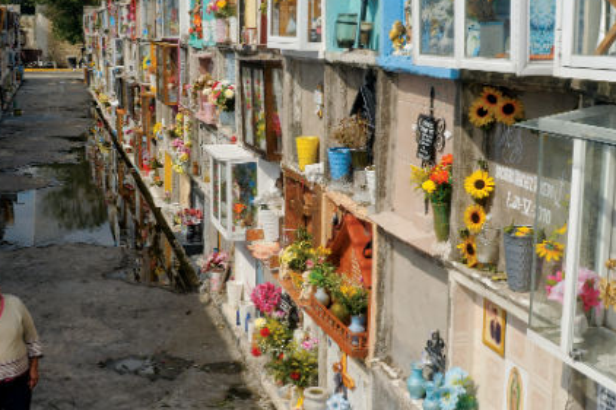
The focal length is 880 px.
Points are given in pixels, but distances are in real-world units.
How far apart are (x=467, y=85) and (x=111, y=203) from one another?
23445 millimetres

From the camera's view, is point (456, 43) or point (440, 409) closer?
point (456, 43)

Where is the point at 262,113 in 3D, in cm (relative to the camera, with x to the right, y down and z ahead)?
(-82, -164, 1562)

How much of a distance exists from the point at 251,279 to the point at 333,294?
5.39 m

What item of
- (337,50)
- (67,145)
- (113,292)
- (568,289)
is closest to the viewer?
(568,289)

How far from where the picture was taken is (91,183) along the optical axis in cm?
3391

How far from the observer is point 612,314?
561 centimetres

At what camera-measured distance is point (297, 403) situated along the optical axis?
42.4ft

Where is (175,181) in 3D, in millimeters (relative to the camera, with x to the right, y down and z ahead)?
(-4089, -726, 27140)

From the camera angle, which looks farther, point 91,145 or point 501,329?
point 91,145

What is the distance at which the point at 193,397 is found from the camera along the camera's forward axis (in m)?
14.0

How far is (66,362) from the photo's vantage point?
15.1m

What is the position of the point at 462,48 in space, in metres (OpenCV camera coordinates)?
(1.24, -1.26, 7.06)

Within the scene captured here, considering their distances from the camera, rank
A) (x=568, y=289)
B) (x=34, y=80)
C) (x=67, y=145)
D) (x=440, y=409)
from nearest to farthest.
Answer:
1. (x=568, y=289)
2. (x=440, y=409)
3. (x=67, y=145)
4. (x=34, y=80)

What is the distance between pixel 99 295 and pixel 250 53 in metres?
6.41

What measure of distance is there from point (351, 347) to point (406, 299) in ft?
4.13

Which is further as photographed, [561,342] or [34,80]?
[34,80]

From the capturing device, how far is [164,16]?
29.1m

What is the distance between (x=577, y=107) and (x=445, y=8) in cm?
158

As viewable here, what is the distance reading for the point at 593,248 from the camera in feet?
19.3

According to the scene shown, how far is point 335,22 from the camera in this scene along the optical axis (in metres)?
11.3

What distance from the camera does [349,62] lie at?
1071cm

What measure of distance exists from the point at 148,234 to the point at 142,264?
12.2 ft
